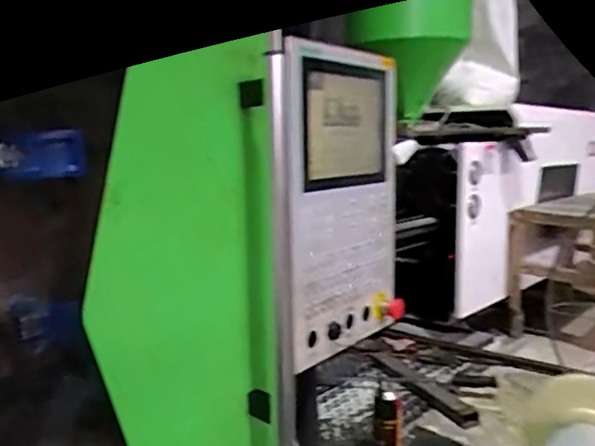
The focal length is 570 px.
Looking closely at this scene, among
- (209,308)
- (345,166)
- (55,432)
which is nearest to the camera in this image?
(209,308)

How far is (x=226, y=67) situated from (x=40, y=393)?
813 mm

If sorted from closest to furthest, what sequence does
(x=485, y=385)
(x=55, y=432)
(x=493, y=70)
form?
1. (x=55, y=432)
2. (x=485, y=385)
3. (x=493, y=70)

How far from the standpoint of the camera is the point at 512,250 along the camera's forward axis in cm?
196.8

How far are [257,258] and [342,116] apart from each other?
261mm

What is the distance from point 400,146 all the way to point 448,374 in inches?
29.40

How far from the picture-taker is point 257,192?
73.2 centimetres

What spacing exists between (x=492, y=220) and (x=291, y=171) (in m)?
1.301

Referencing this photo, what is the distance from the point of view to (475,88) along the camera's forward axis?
89.73 inches

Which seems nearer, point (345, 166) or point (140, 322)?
point (140, 322)

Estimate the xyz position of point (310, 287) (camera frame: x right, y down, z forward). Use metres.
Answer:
(0.020, 0.097, 0.848)

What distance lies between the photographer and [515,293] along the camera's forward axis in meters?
2.014

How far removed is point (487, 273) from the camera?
6.239 ft

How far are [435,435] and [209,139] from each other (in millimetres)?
1035

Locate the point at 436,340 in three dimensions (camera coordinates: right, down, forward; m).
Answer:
(0.473, 0.401, 1.934)

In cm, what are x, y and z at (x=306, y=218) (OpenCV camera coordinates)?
(1.3, -0.7, 80.5)

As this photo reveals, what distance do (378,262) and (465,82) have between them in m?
1.515

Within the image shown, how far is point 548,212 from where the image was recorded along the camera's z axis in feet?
6.635

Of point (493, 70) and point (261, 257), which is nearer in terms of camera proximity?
point (261, 257)

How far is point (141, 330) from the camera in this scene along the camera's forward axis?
68.6 centimetres

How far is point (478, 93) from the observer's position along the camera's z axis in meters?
2.278

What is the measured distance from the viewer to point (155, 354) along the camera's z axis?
70.8 cm

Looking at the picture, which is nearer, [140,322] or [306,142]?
[140,322]
